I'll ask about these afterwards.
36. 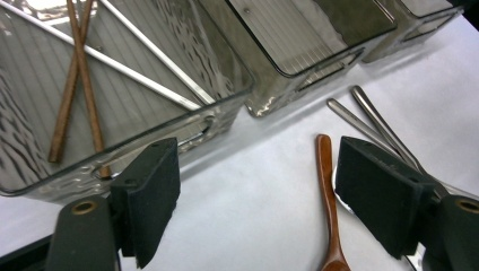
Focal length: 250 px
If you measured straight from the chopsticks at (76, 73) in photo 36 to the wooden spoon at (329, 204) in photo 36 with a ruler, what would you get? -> I'd say 254mm.
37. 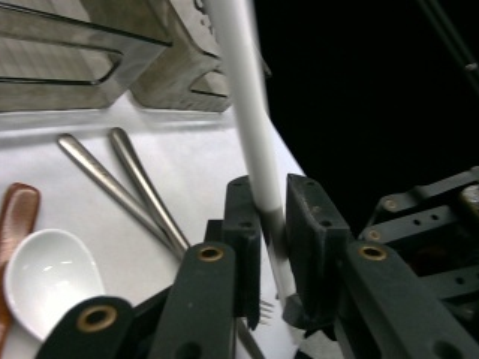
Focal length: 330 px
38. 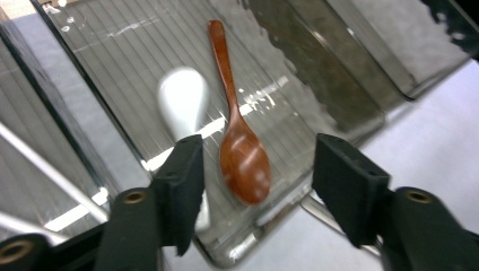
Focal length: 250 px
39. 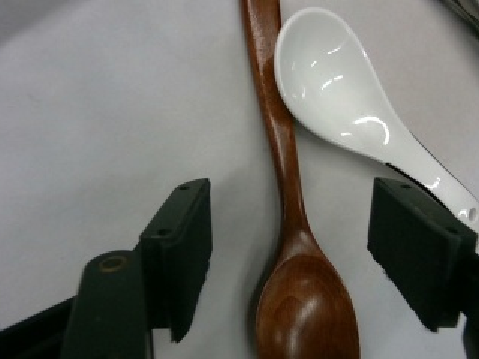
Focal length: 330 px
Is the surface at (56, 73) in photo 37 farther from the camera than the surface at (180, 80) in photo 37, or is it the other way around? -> The surface at (180, 80) in photo 37 is farther.
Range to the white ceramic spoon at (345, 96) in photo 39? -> That's 126mm.
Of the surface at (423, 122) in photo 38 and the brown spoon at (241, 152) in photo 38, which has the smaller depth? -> That's the brown spoon at (241, 152) in photo 38.
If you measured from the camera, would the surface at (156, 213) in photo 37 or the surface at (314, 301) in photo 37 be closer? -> The surface at (314, 301) in photo 37 is closest.
